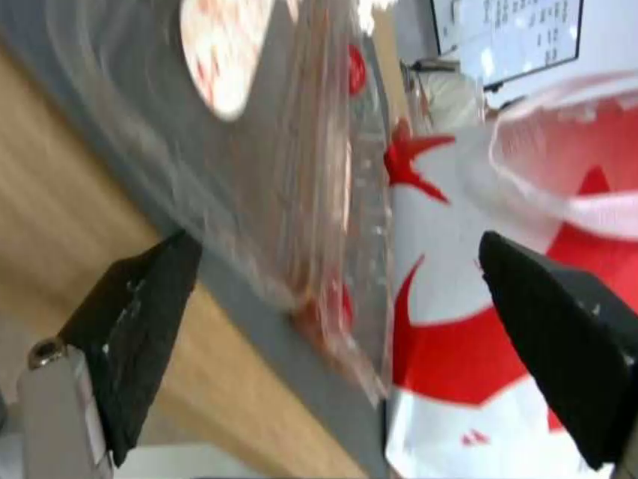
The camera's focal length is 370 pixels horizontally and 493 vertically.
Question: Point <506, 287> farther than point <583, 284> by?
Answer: about 0.021 m

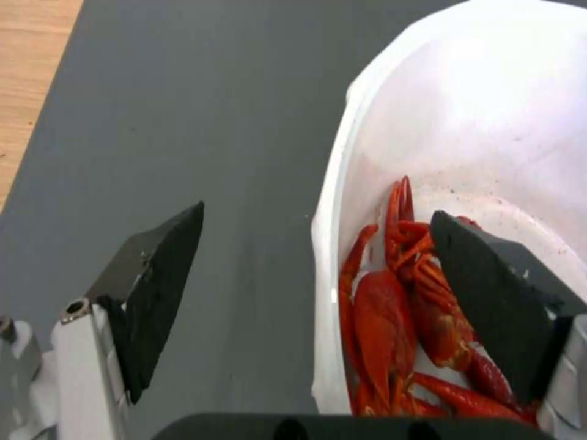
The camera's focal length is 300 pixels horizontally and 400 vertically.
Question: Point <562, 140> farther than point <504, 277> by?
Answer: about 0.071 m

